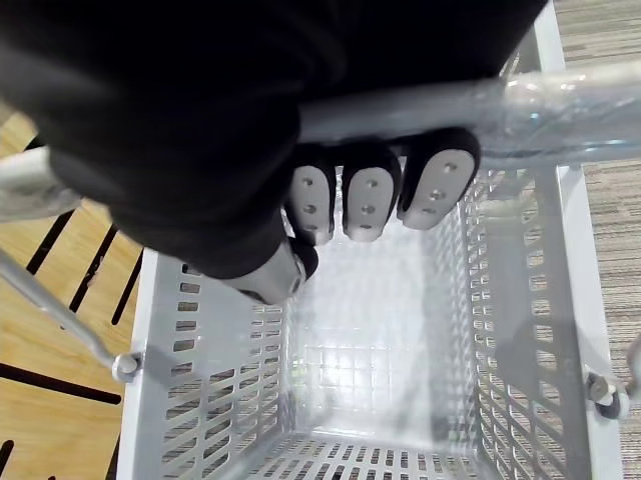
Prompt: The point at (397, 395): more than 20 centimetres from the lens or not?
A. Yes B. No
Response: A.

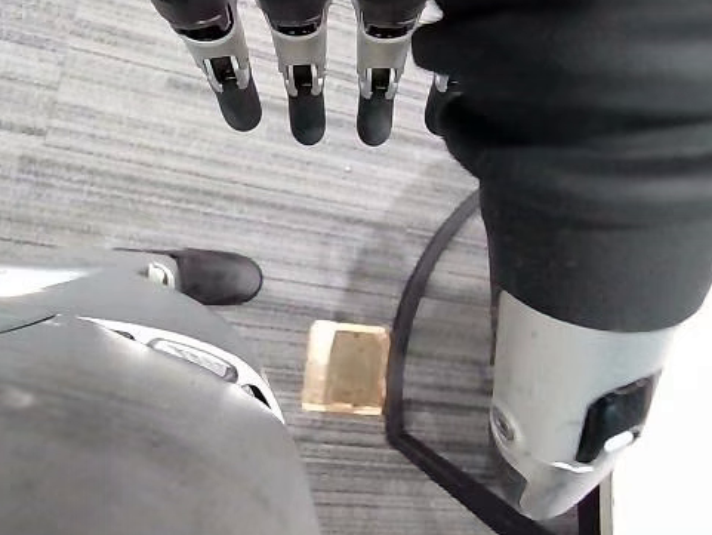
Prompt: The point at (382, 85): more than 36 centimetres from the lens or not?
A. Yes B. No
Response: B.

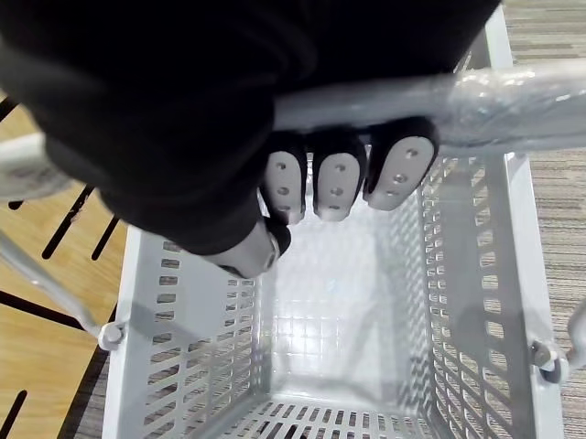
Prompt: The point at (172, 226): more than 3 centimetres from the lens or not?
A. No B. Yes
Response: B.

